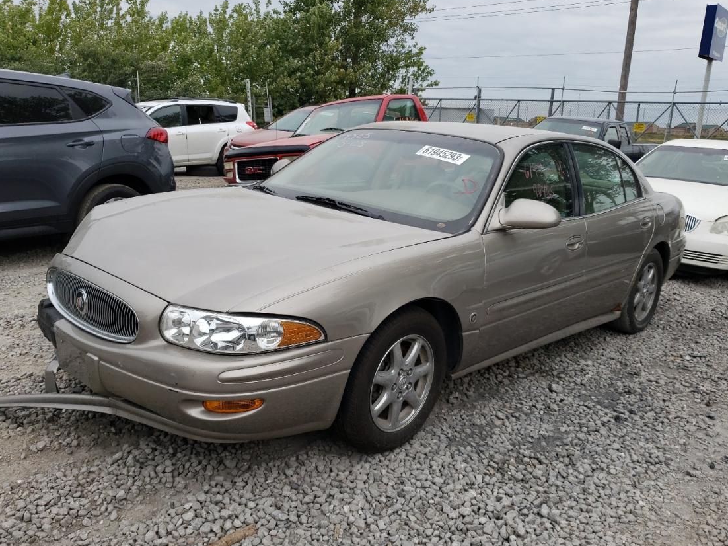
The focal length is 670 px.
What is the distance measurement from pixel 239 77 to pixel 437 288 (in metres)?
27.4

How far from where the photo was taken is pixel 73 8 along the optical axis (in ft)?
122

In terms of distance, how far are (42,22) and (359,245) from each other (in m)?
37.3

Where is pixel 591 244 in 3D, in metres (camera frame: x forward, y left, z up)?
(4.22, -1.44, 0.18)

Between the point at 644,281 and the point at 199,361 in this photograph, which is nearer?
the point at 199,361

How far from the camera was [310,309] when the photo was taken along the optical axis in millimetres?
2655

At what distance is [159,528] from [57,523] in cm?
39

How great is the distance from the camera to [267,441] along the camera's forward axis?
3218 millimetres

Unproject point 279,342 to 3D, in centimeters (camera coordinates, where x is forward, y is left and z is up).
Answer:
(261, 33, -27)

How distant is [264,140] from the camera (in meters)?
11.1

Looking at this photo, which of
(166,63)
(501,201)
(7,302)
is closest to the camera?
(501,201)

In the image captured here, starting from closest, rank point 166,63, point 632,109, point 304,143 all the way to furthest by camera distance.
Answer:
point 304,143 → point 632,109 → point 166,63

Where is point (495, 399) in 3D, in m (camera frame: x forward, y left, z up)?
(3.94, -0.78, -0.75)

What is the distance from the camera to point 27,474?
113 inches

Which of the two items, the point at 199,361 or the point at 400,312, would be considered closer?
the point at 199,361

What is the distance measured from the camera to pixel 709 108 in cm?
2258

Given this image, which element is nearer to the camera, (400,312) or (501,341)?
(400,312)

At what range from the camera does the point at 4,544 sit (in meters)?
2.43

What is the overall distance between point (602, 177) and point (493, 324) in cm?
168

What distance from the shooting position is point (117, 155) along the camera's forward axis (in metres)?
6.32

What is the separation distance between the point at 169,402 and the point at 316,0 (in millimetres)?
29508

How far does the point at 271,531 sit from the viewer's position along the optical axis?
8.59ft

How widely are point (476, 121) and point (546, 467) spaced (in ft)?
76.3
